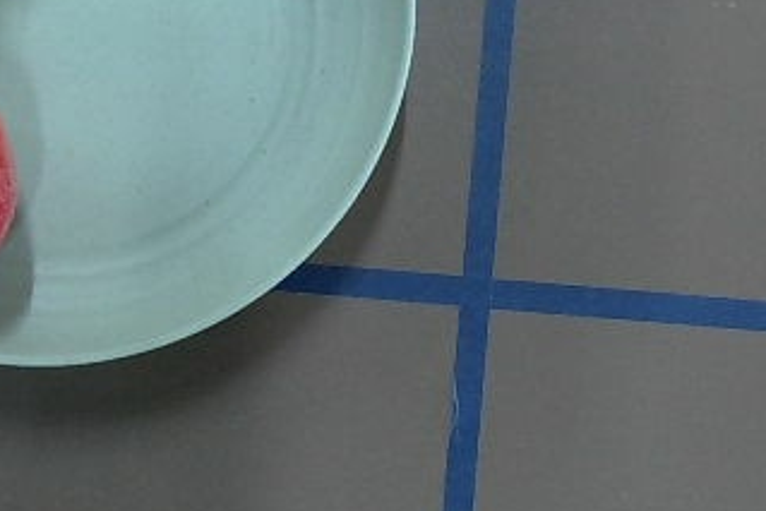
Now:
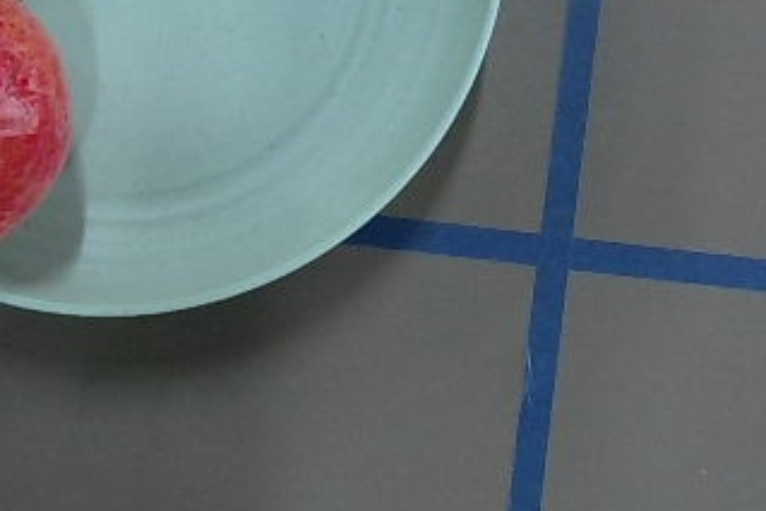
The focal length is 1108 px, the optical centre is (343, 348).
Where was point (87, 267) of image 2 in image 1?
[35, 320]
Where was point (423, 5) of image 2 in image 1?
[343, 69]
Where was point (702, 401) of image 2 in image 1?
[620, 429]
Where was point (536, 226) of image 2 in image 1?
[458, 269]
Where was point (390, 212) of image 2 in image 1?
[317, 260]
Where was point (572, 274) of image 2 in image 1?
[494, 313]
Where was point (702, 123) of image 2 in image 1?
[609, 168]
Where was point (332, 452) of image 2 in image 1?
[272, 488]
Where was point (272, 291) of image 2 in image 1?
[212, 338]
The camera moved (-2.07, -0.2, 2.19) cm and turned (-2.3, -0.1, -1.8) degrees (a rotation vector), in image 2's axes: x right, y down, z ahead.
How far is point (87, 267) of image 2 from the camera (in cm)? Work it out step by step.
In image 1: (35, 320)
Lens distortion: small
Corrected for the turn = (35, 320) rotated by (2.3, 0.1, 1.8) degrees = (38, 266)
Disparity in x = 38 - 87 = -49 px
Pixels from centre = 38 - 343 = -305 px
Depth = (focal length * move right - pixels from centre * move ahead) / disparity = (1108 * (-2.07) - (-305) * 2.19) / (-49) = (-2293.56 - (-667.95)) / (-49) = -1625.61 / (-49) = 33.2 cm
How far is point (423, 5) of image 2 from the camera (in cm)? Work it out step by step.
In image 1: (343, 69)
Lens distortion: small
Corrected for the turn = (343, 69) rotated by (2.3, 0.1, 1.8) degrees = (355, 21)
Disparity in x = 355 - 423 = -68 px
Pixels from centre = 355 - 343 = 12 px
Depth = (focal length * move right - pixels from centre * move ahead) / disparity = (1108 * (-2.07) - 12 * 2.19) / (-68) = (-2293.56 - 26.28) / (-68) = -2319.84 / (-68) = 34.1 cm
